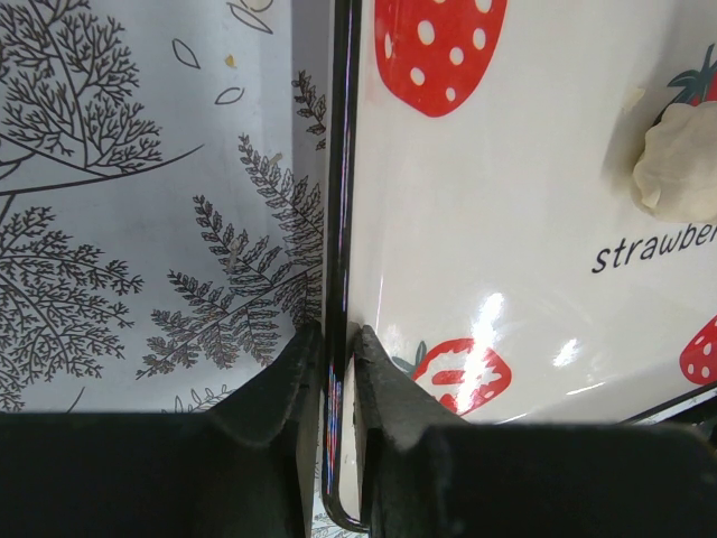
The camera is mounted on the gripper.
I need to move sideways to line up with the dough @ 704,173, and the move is 4.9in to the right.
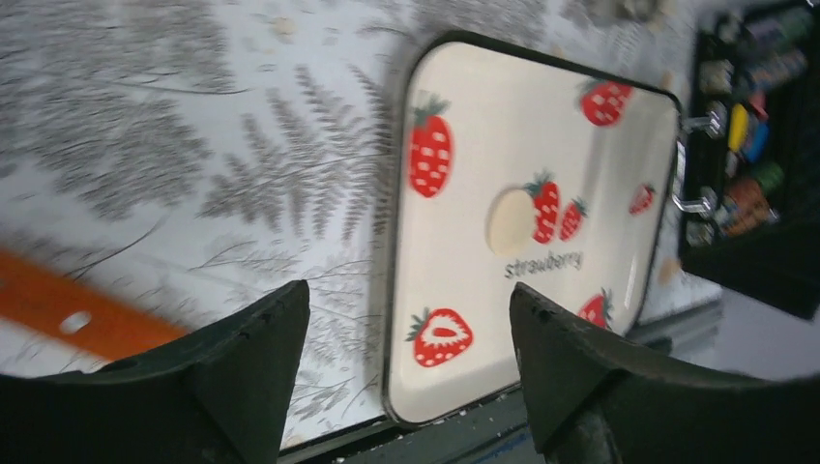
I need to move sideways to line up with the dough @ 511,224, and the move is 3.1in to the right.
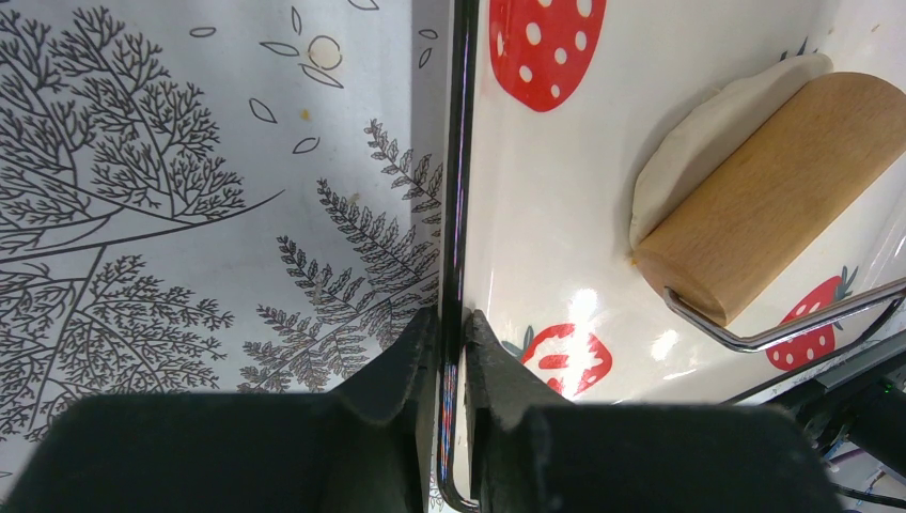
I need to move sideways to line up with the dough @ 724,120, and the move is 3.8in to the right.
